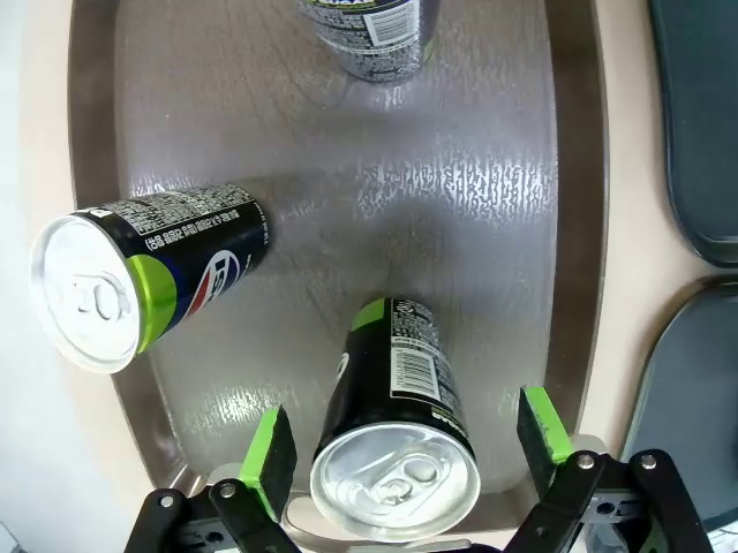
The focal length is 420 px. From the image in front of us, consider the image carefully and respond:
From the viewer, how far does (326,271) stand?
223mm

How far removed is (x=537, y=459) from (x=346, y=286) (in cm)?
14.4

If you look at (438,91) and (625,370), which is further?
(625,370)

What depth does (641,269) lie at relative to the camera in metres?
0.211

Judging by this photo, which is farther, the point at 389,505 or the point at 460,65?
the point at 460,65

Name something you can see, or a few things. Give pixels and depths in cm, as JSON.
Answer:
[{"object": "slim dark can", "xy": [398, 393], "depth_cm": 12.6}, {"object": "glossy brown tray", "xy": [461, 173], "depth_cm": 20.2}]

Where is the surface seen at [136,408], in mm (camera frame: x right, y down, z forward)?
(-158, 86, 246)

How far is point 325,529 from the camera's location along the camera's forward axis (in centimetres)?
26.2

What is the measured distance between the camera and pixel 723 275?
0.671 feet

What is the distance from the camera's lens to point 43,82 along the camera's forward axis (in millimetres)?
205

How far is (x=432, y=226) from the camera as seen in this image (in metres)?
0.211

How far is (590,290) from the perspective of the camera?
0.644 feet

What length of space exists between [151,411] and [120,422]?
5.9cm

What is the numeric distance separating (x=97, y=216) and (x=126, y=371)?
17.3 cm

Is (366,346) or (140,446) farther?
(140,446)

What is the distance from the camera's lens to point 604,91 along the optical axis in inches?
6.41

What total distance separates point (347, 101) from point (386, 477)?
0.169m

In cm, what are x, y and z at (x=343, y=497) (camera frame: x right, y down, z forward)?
(-0.8, 6.8, 12.0)
